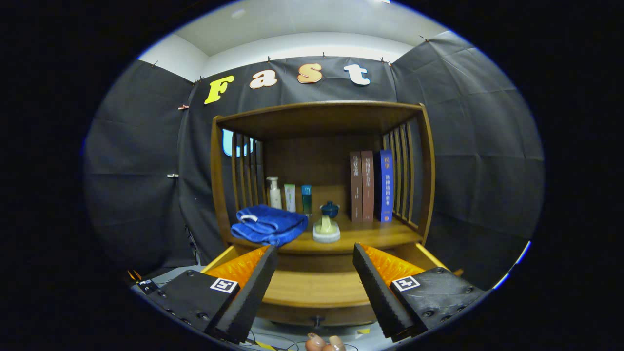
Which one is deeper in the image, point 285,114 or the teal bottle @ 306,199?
the teal bottle @ 306,199
